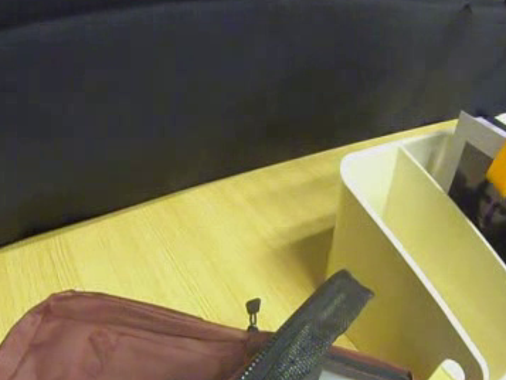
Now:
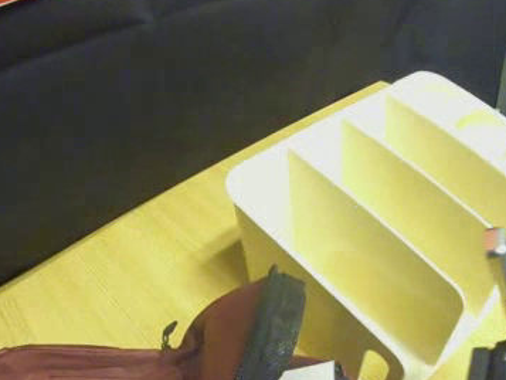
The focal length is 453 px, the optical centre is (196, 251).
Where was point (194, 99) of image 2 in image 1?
[305, 86]
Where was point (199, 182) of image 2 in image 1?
[281, 170]
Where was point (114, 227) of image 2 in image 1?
[188, 196]
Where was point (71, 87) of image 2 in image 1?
[198, 42]
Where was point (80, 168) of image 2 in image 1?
[178, 126]
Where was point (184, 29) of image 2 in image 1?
[318, 14]
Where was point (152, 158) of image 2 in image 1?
[248, 134]
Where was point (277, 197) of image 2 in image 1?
[375, 194]
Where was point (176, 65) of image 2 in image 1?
[300, 48]
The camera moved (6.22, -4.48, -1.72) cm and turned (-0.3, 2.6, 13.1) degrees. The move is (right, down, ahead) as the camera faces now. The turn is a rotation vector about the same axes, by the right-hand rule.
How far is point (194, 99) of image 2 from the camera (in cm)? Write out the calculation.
In image 1: (305, 86)
Lens distortion: too large to triangulate
Estimated depth ≈ 57.8 cm
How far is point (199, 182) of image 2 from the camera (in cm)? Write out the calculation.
In image 1: (281, 170)
Lens distortion: too large to triangulate
Estimated depth ≈ 72.3 cm
